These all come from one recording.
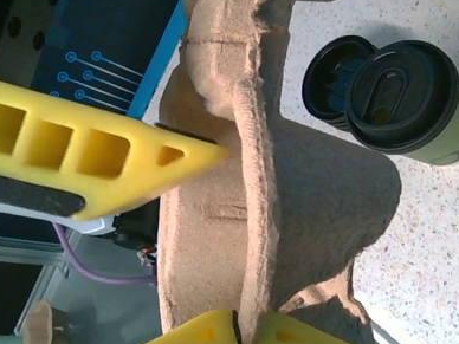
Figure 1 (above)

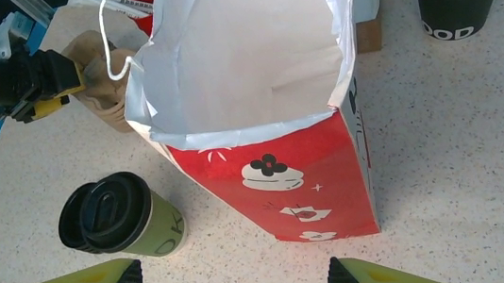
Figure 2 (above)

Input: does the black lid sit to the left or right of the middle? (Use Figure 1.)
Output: Right.
